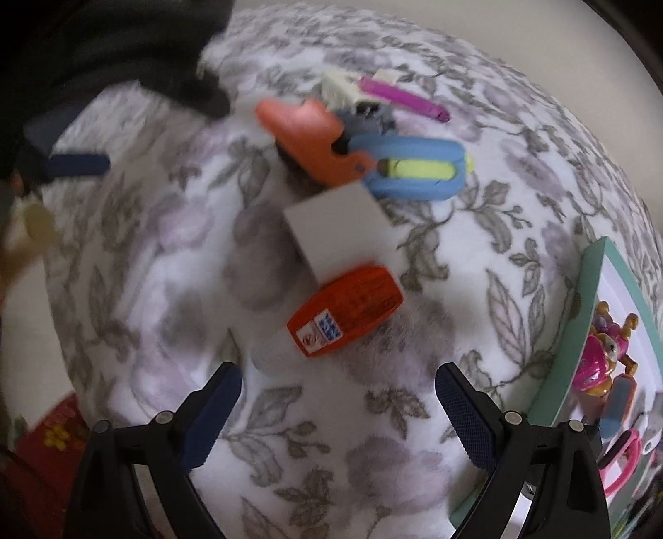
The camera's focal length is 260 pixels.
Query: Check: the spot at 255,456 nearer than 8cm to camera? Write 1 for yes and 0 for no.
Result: 0
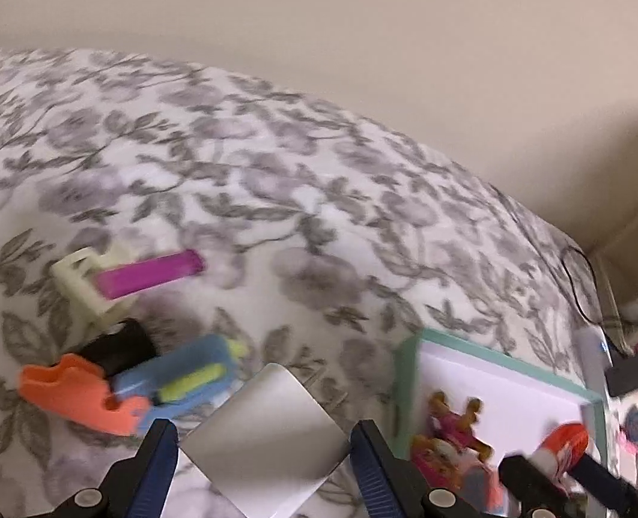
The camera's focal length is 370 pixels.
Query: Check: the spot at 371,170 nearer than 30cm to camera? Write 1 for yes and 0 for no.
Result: 0
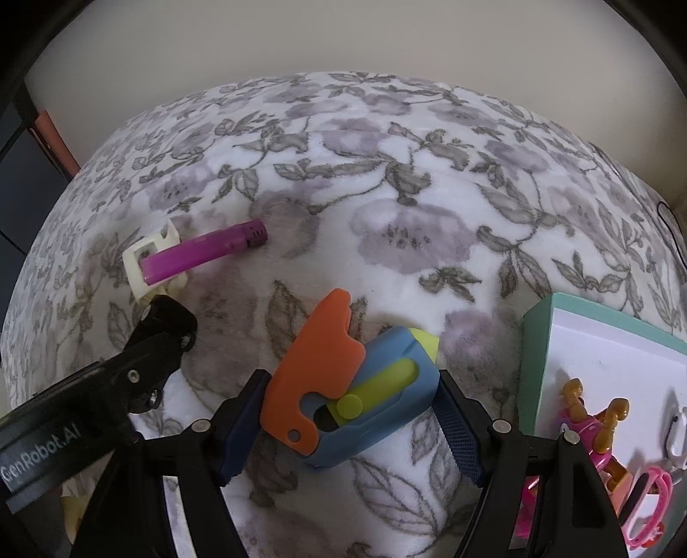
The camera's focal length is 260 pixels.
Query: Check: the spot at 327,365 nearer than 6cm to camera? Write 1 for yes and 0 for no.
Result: 0
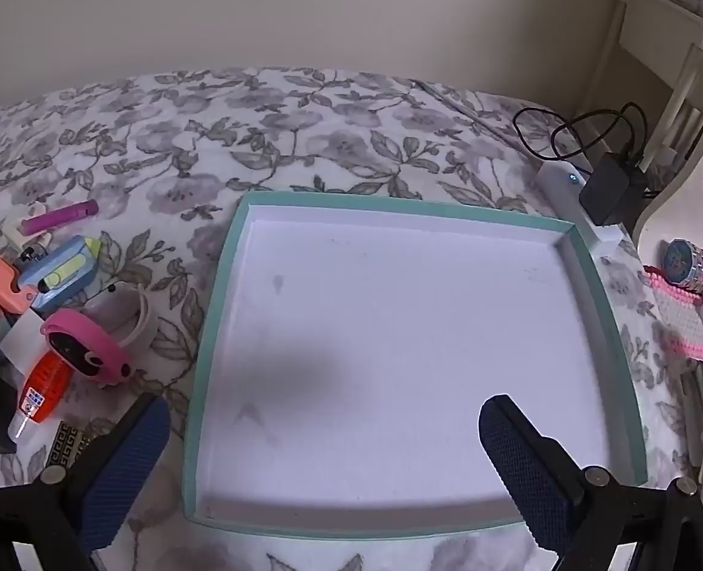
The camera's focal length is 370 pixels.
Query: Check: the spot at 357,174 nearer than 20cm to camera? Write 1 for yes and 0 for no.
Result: 0
